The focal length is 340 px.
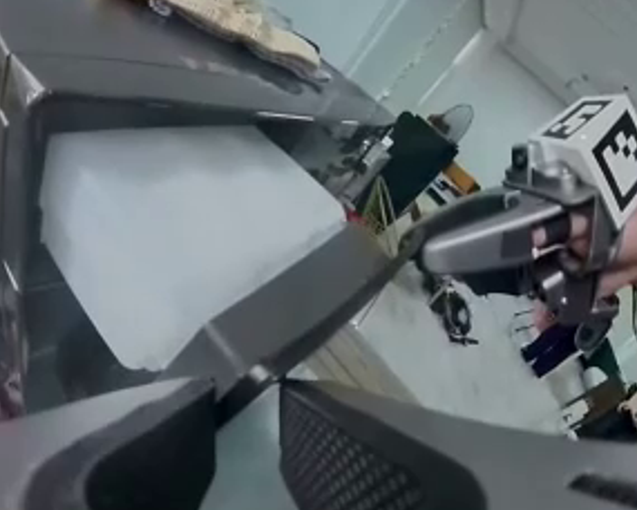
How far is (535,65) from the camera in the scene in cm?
437.1

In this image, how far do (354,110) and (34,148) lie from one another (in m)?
0.358

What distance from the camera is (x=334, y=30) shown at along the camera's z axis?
4.884 ft

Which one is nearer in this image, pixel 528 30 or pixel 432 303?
pixel 432 303

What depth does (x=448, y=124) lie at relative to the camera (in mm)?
3793

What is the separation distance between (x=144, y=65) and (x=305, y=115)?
14.1cm

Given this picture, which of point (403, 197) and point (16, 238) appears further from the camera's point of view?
point (403, 197)

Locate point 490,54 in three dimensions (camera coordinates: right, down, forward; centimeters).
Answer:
(275.9, -293.7, 452.7)

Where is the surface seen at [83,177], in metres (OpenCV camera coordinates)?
(-0.106, -0.034, 0.126)

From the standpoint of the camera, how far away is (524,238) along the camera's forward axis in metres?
0.225

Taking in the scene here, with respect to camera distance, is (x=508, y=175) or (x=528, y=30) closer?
(x=508, y=175)

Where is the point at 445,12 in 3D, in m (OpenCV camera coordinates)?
(1.380, -2.347, 2.863)

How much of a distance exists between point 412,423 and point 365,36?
7.126ft

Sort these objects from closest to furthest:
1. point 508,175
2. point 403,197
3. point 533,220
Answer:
point 533,220, point 508,175, point 403,197

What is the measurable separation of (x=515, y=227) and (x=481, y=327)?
11.931ft

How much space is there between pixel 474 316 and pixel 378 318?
5.119ft

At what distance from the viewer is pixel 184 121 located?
16.8 cm

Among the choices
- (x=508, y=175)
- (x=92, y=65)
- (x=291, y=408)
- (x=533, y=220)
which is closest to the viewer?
(x=291, y=408)

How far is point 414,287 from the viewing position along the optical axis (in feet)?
9.897

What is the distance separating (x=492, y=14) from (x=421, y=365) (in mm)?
4314

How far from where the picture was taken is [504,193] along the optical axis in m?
0.262

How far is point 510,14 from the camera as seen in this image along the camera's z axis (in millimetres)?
3663

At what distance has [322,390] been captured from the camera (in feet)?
0.324
